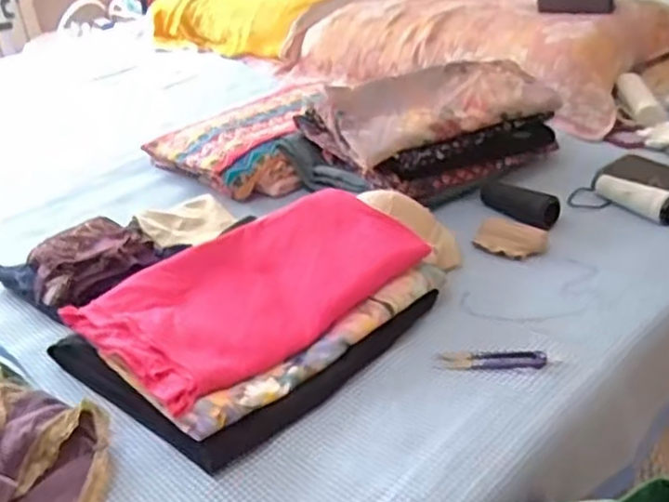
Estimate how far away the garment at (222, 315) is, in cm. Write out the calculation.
Opposite edges: (120, 363), (403, 224)
Physical span: about 31.8 cm
Apparent span = sqrt((403 - 120)^2 + (363 - 224)^2) = 315 px
Focal length: about 690 px
Depth = focal length * physical span / apparent span = 690 * 31.8 / 315 = 69.7 cm
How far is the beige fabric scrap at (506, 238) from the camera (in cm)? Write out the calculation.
Opposite edges: (477, 229), (546, 250)
Physical span: about 8.4 cm
Apparent span = sqrt((546 - 477)^2 + (250 - 229)^2) = 72 px
Depth = focal length * physical span / apparent span = 690 * 8.4 / 72 = 80.5 cm
